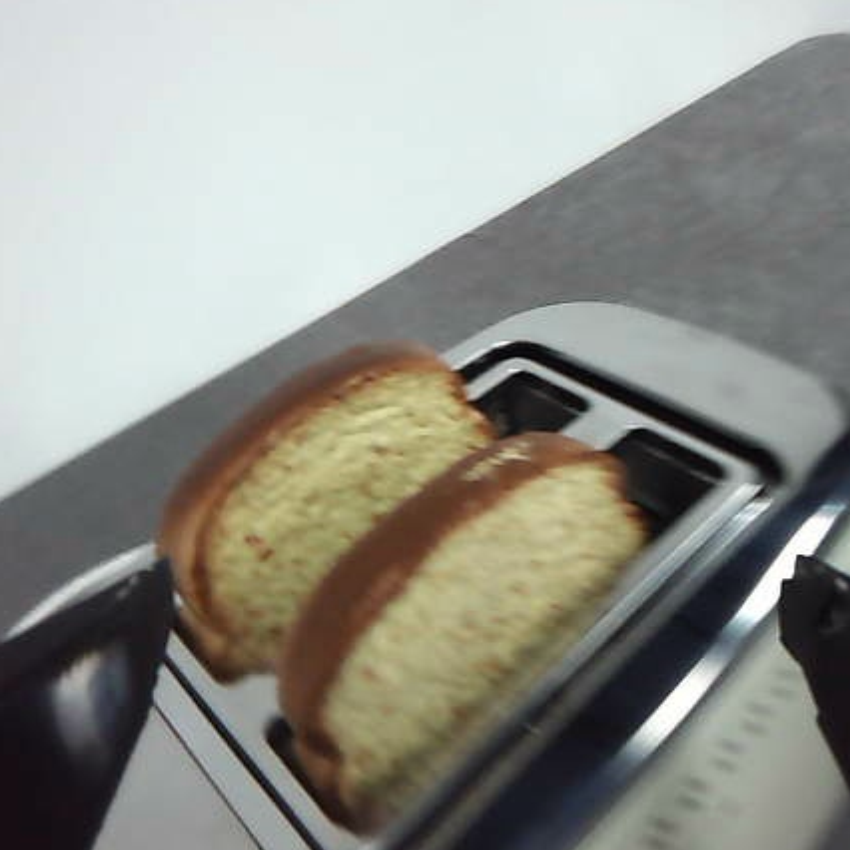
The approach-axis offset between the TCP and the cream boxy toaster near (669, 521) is 5.1 inches.
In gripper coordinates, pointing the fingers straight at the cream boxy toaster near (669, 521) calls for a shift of 2.1 inches right and 2.1 inches down.
